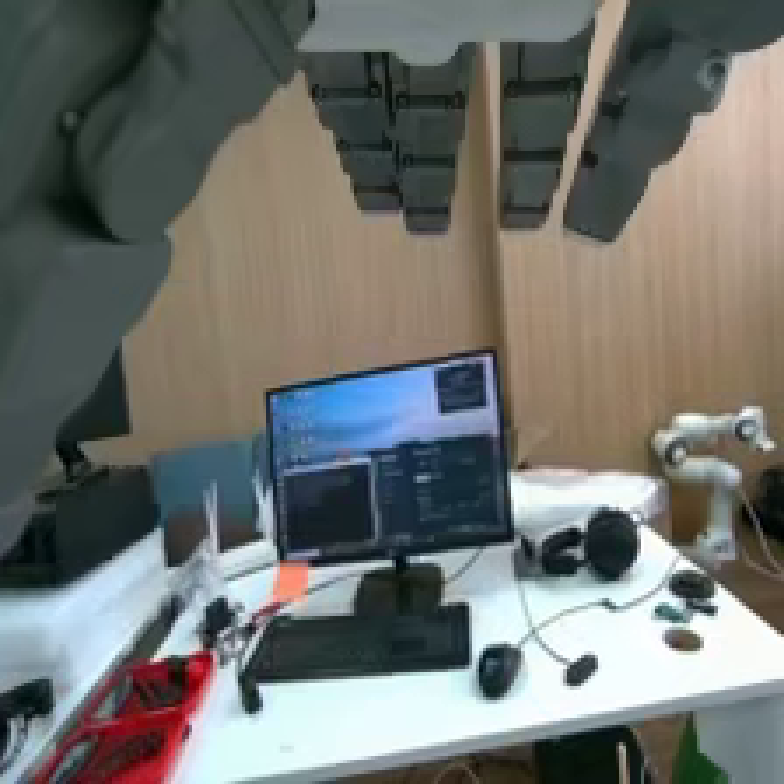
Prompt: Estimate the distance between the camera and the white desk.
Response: About 0.780 m.

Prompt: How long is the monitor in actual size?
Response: 0.541 m or so.

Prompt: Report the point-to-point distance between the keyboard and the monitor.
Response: Roughly 0.284 m in a straight line.

